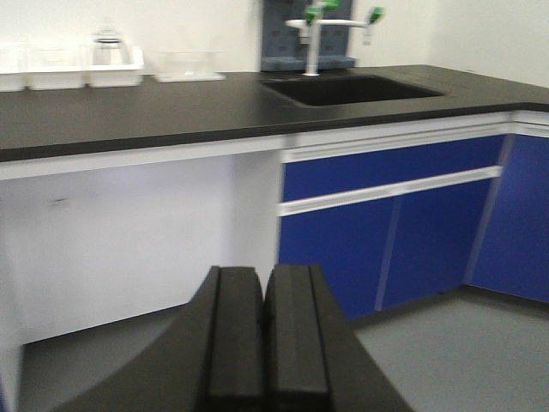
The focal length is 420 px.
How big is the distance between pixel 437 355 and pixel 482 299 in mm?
403

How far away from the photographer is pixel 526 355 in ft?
4.474

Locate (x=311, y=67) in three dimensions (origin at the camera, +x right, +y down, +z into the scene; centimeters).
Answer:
(18.2, -45.2, 158.7)

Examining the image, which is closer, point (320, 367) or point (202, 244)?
point (320, 367)

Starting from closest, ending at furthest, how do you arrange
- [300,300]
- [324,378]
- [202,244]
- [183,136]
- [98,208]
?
[324,378] → [300,300] → [183,136] → [98,208] → [202,244]

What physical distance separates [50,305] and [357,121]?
1049mm

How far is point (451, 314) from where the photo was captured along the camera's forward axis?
152.9 centimetres

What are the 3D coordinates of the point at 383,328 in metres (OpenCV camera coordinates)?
(0.409, 0.473, 1.448)

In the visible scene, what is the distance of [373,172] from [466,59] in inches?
37.77

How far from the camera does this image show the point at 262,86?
1.368 meters

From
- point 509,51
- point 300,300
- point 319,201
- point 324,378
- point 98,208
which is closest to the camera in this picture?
point 324,378

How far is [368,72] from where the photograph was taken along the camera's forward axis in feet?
5.557

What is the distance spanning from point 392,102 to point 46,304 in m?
1.177

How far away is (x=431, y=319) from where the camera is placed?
1.500 m

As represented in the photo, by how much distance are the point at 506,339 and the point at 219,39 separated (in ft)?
4.705

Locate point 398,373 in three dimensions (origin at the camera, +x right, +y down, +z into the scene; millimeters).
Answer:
(403, 551, 1275)

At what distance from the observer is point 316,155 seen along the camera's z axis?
41.67 inches

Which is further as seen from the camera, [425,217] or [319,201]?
[425,217]

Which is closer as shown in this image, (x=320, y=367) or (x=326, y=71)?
(x=320, y=367)

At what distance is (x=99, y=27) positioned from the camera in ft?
4.549

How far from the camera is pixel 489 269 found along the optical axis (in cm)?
152.5

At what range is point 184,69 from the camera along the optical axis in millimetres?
1393

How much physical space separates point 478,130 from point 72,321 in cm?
137.8
